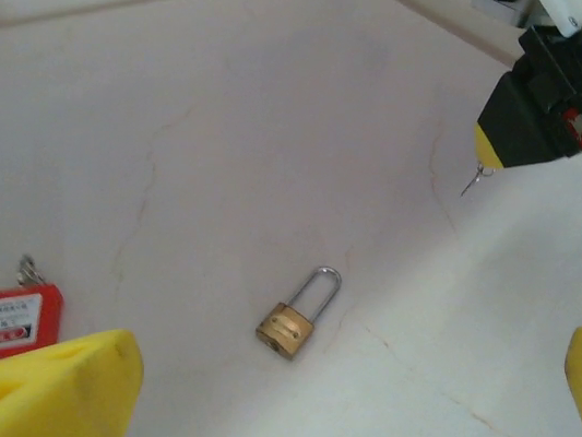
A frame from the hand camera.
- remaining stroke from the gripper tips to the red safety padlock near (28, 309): 5 in
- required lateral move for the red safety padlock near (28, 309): left
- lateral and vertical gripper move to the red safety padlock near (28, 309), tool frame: left 7 in; down 4 in
